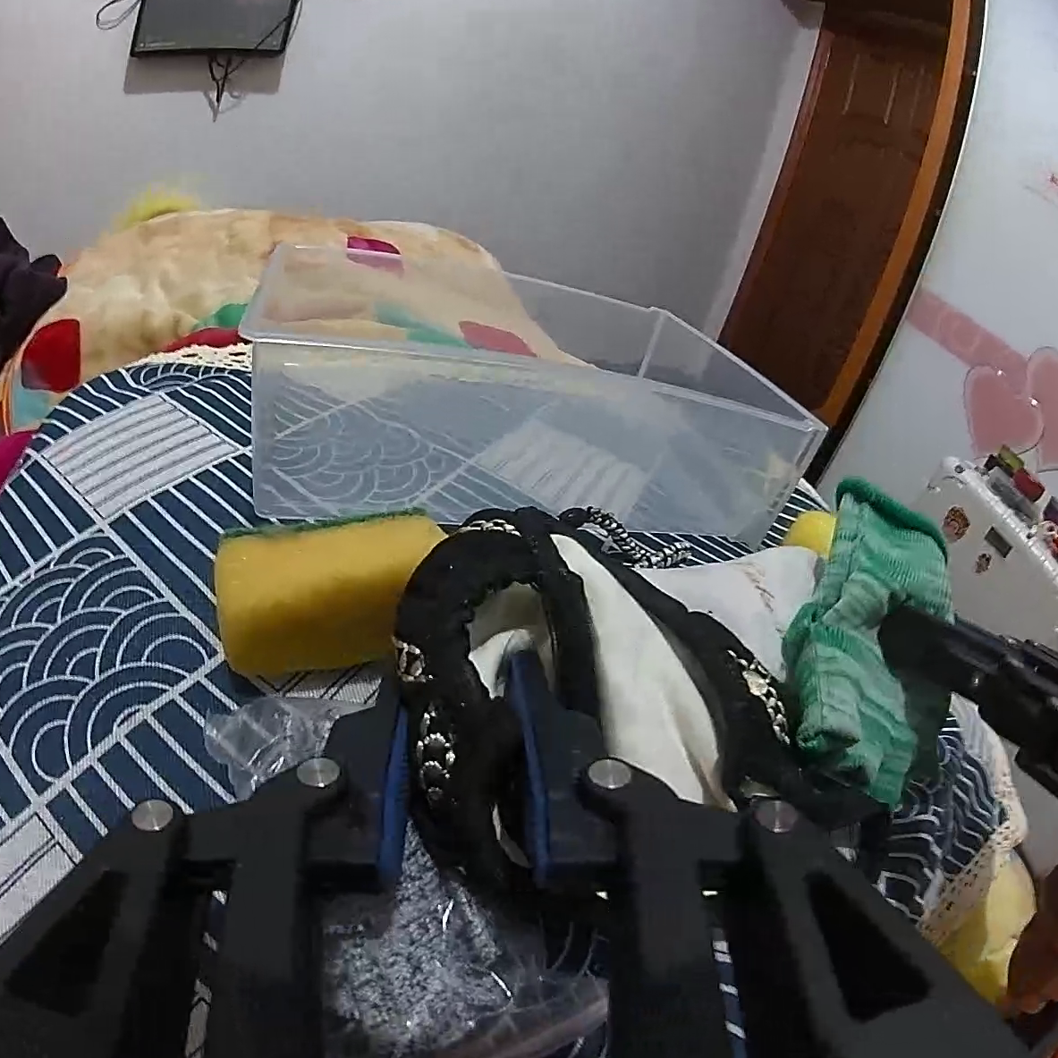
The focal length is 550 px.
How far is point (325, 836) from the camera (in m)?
0.07
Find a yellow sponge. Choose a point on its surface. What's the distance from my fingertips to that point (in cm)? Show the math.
Where the fingertips would meet: at (467, 674), depth ≈ 13.1 cm
Yellow sponge: at (304, 596), depth ≈ 13.0 cm
Forward = object depth - fingertip depth = 13.0 - 13.1 = -0.1 cm
Right of the fingertips ≈ -4.0 cm
Down from the fingertips ≈ -1.9 cm
Straight-line distance = sqrt(forward^2 + right^2 + down^2) = sqrt((-0.1)^2 + (-4.0)^2 + (-1.9)^2) = 4.4 cm
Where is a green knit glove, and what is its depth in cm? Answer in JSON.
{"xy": [866, 721], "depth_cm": 11.7}
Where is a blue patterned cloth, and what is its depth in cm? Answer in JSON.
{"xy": [71, 672], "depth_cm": 12.3}
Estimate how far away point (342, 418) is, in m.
0.17
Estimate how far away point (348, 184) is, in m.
1.27
